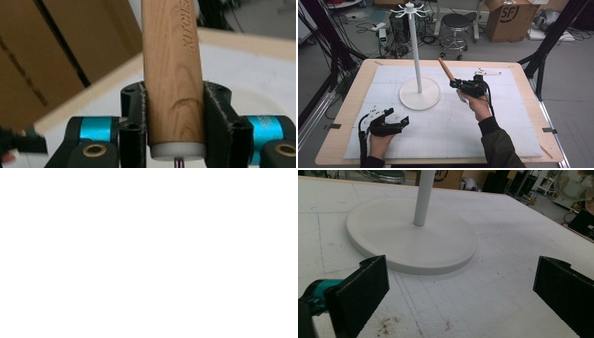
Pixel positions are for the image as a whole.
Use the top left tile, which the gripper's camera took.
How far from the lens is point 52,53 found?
1860 millimetres

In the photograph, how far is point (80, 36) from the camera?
1.907 metres

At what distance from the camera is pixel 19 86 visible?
71.91 inches

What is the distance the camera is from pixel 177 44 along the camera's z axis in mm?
90

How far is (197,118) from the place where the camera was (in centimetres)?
8.7

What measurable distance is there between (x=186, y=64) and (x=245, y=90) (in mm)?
304

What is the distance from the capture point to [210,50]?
0.525 metres

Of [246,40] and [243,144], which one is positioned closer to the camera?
[243,144]

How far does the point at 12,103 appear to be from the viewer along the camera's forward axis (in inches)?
72.08

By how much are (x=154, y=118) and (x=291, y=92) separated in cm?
31.2

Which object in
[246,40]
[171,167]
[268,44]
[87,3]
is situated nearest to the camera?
[171,167]

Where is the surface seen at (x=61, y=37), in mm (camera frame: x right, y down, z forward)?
(-586, -309, 1881)

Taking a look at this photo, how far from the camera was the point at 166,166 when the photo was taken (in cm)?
31.2

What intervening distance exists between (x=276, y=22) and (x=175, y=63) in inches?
81.84

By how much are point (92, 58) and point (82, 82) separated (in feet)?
0.653

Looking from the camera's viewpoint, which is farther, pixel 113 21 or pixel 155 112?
pixel 113 21

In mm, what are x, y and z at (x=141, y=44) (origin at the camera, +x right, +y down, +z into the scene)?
(-49, -298, 2120)
